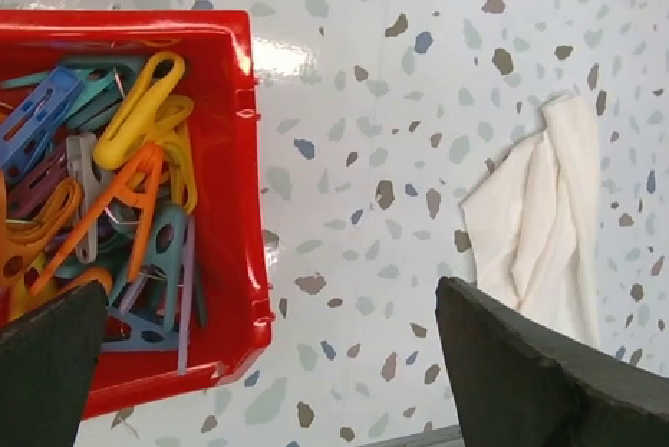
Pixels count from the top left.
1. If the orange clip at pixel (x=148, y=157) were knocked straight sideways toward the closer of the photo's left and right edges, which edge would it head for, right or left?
left
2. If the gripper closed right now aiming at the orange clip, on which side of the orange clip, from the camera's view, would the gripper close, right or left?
right
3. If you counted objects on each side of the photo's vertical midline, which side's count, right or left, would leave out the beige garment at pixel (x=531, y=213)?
left
